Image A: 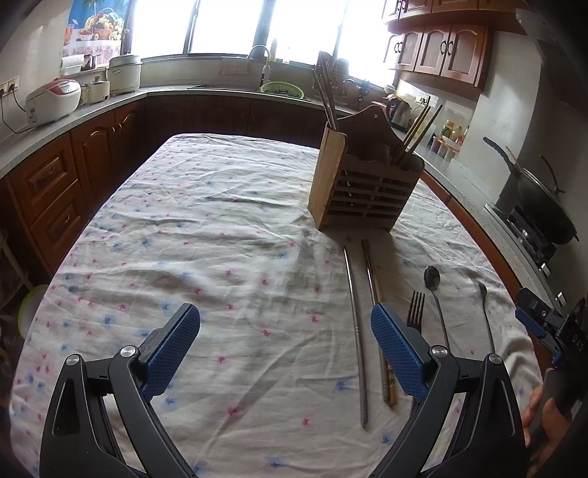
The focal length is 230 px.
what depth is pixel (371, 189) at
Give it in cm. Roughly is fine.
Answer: 29
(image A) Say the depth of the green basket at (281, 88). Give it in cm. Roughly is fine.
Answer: 139
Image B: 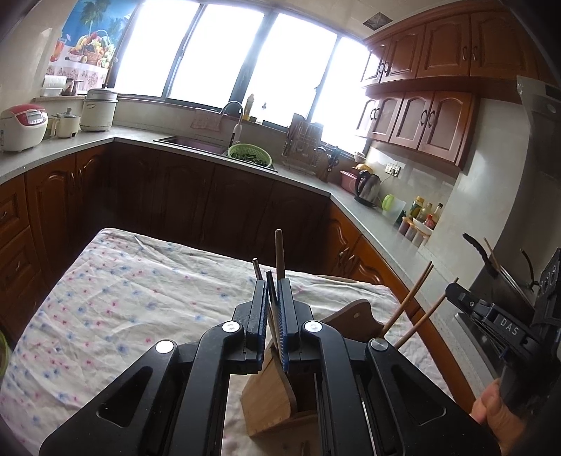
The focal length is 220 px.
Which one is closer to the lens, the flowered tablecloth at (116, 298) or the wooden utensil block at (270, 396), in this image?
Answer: wooden utensil block
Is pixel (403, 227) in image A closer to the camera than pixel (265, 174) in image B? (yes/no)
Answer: yes
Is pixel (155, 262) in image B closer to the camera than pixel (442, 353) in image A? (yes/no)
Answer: no
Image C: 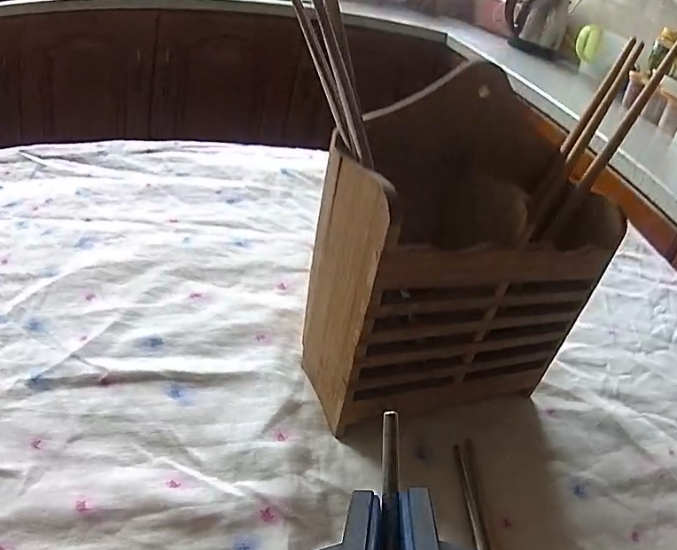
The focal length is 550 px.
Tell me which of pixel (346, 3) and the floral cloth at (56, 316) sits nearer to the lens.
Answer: floral cloth at (56, 316)
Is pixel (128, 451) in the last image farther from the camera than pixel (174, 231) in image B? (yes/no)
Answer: no
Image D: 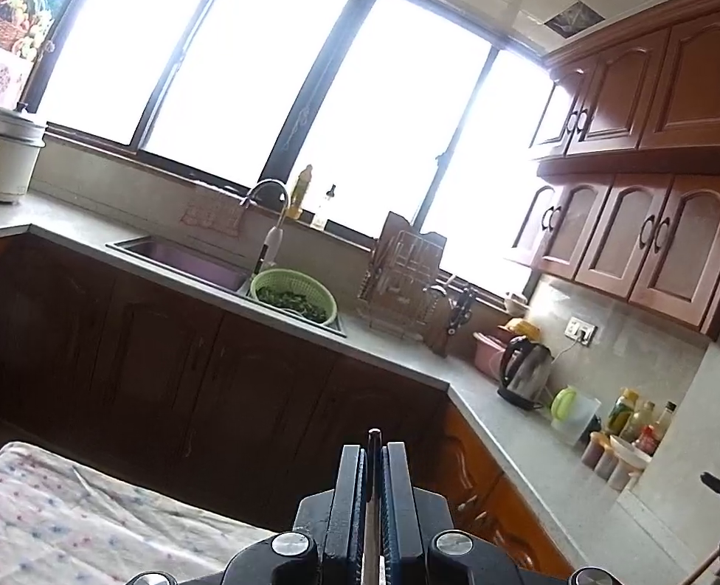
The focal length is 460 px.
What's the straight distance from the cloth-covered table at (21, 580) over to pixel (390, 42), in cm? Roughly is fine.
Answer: 222
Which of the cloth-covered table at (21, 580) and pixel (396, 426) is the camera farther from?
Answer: pixel (396, 426)
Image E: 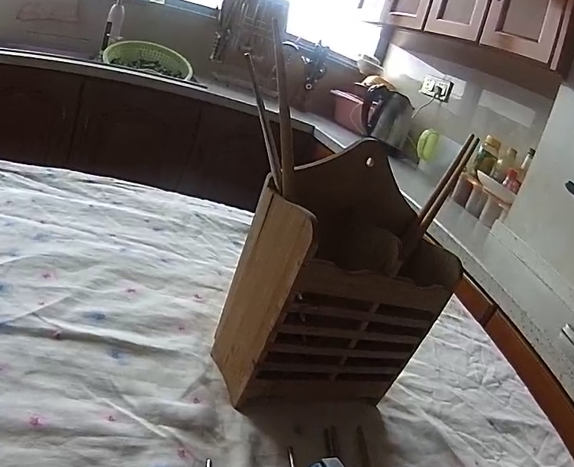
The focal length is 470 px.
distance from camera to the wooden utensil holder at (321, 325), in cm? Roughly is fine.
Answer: 30
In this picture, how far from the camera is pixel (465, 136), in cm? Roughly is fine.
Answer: 163
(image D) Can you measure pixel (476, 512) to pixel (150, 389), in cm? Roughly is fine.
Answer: 100
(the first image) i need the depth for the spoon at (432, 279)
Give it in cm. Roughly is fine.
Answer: 27
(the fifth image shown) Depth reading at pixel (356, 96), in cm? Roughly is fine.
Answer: 184
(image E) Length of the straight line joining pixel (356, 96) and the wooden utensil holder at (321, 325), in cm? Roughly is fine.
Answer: 168
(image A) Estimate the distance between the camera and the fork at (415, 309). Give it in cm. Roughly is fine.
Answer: 23
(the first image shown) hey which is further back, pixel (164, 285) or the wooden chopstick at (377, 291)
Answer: wooden chopstick at (377, 291)
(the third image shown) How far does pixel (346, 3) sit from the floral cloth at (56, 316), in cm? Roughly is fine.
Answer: 135
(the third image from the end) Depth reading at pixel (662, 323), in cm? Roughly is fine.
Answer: 44
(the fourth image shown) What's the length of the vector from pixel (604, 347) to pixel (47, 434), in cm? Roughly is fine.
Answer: 203
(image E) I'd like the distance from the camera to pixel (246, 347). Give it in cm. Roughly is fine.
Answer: 30
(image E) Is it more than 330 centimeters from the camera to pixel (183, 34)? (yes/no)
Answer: no
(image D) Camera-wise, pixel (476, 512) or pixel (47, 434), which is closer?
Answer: pixel (476, 512)
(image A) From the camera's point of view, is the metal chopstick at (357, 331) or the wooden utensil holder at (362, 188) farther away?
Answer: wooden utensil holder
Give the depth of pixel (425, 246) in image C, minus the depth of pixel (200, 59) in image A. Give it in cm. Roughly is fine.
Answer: -111
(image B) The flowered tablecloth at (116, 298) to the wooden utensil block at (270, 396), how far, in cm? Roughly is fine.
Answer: 27
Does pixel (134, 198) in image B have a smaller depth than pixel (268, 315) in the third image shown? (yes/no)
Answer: no
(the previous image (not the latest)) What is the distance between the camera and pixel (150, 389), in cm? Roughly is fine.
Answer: 127
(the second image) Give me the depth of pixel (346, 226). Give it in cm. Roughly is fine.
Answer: 105
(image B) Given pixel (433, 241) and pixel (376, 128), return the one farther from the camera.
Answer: pixel (376, 128)
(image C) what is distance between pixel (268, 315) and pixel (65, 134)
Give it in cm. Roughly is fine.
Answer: 120
